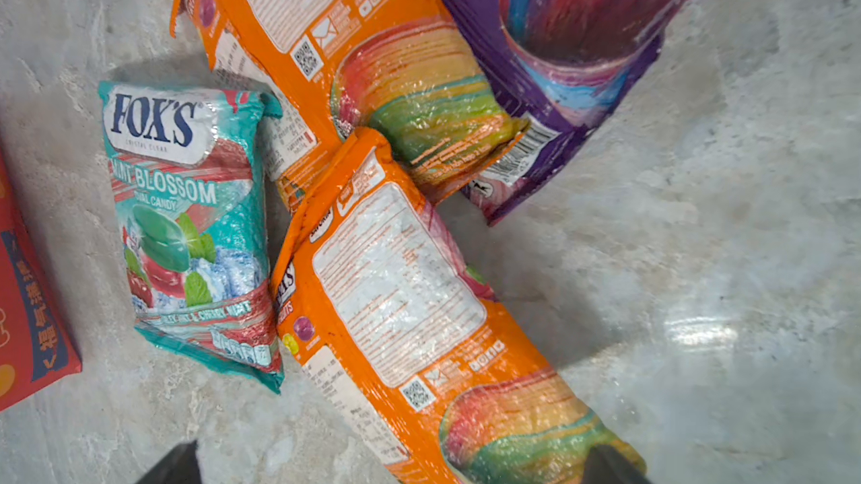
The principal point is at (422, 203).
In the camera frame (x forward, y left, z up), what are the coordinates of the orange packet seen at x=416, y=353 if the origin is placed at the point where the gripper's fingertips meet? Use millimeters.
(81, -10, -1)
If the gripper's fingertips are the origin and the axes are the camera's (x forward, y left, z up), what are the teal snack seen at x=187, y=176's coordinates in millimeters?
(119, 95, 66)
